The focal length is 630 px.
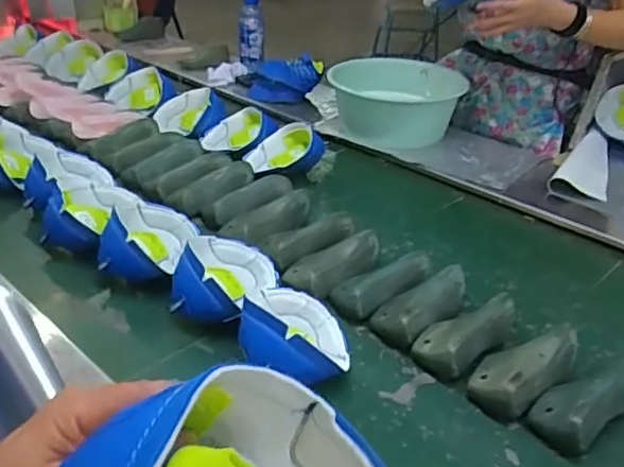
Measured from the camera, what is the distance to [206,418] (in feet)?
0.920

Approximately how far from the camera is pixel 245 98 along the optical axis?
1631 mm

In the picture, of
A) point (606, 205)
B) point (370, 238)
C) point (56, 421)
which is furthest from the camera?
point (606, 205)

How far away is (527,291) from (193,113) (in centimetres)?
86.5

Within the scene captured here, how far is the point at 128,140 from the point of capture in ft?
4.339

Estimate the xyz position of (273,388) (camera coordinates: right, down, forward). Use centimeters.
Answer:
(-1.8, 7.1, 28.7)

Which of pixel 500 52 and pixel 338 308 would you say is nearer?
pixel 338 308

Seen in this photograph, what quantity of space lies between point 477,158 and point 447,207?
0.642ft

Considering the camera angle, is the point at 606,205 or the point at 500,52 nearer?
the point at 606,205

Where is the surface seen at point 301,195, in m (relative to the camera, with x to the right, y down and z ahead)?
(-0.018, -0.066, 1.100)

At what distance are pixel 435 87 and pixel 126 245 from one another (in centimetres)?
93.4

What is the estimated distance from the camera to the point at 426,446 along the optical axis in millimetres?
700

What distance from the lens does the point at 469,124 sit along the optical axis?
152.6 centimetres

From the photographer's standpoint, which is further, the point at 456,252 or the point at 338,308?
the point at 456,252

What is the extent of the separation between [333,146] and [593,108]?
60.2 centimetres

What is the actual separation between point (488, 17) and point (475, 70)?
244 mm

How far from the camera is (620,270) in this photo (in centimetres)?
104.3

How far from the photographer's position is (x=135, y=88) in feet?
5.158

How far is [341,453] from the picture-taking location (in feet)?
1.005

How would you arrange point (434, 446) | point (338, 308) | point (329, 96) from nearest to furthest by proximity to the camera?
1. point (434, 446)
2. point (338, 308)
3. point (329, 96)

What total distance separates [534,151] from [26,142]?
3.542 ft

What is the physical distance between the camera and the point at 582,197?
1.222 m

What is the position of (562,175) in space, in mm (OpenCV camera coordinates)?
(508, -117, 1267)
